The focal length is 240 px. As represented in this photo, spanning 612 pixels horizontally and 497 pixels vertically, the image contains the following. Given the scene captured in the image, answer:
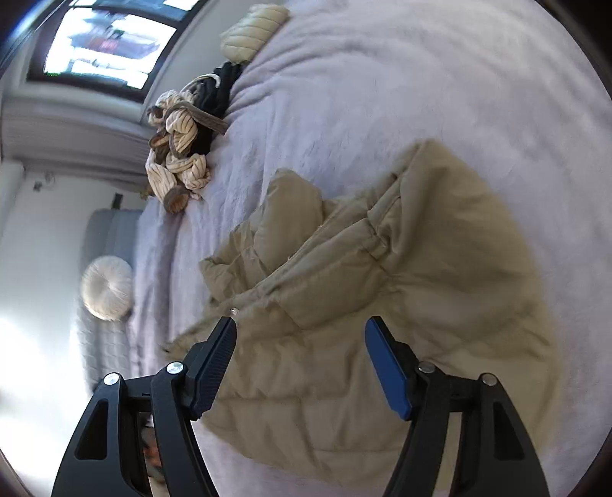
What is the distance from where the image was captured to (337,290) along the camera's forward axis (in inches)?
7.34

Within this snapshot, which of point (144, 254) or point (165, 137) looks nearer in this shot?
point (165, 137)

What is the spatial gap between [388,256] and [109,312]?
1.391m

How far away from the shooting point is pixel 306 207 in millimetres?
243

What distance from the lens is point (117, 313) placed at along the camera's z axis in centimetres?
99.5

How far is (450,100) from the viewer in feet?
0.562

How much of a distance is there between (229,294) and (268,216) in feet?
0.465

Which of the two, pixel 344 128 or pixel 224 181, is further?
pixel 224 181

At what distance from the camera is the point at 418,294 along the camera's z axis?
0.503 feet

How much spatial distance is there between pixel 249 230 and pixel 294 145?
6.13 inches

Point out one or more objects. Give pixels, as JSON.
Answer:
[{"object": "small metal snap", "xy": [233, 311]}]

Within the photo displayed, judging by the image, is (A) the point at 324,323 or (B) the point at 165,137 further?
(B) the point at 165,137

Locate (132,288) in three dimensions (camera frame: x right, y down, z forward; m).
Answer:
(-0.929, 0.155, 1.058)

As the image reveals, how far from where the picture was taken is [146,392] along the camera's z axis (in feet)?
0.207

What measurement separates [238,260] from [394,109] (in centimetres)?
27.6

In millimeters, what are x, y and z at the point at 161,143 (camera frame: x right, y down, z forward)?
(-523, -443, 700)

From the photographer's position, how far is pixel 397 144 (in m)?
0.221

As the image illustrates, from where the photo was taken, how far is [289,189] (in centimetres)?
24.0
